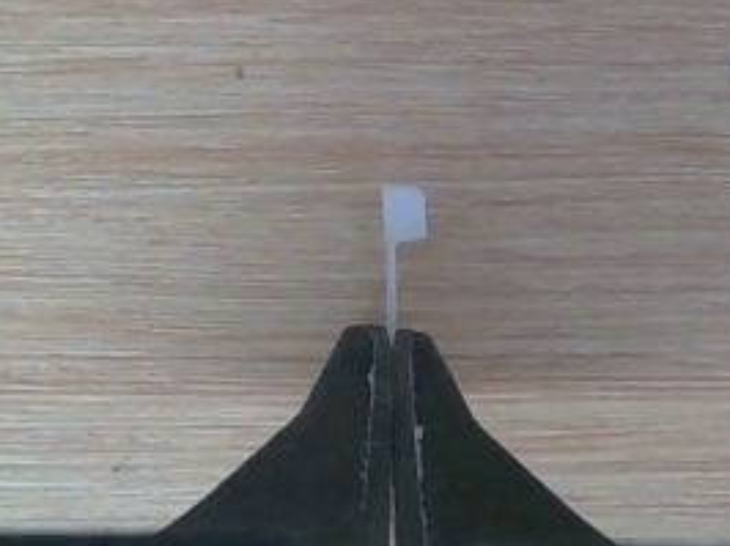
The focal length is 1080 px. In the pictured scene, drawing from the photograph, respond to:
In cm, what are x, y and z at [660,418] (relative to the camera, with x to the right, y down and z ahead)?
(4.3, 2.1, 15.6)

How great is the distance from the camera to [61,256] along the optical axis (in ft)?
0.504

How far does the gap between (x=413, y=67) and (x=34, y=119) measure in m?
0.053

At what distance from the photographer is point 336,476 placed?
92 millimetres

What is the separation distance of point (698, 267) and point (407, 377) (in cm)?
5.4

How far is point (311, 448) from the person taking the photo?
0.325 ft

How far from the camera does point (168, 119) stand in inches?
5.89

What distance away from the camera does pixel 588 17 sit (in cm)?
14.6

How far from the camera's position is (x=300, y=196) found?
151 mm

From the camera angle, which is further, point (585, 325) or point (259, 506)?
point (585, 325)

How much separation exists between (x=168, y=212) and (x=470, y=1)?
51 mm

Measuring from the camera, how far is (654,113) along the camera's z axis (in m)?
0.148

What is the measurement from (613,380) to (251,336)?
52 mm

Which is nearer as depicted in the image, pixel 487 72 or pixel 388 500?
pixel 388 500

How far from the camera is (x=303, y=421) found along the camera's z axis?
0.107m

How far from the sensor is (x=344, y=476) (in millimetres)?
92

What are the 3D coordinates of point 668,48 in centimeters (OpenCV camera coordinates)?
(4.2, -3.1, 14.6)

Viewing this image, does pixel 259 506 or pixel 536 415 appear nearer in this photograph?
pixel 259 506

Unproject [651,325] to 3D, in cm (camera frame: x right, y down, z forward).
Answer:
(4.1, 0.7, 15.3)
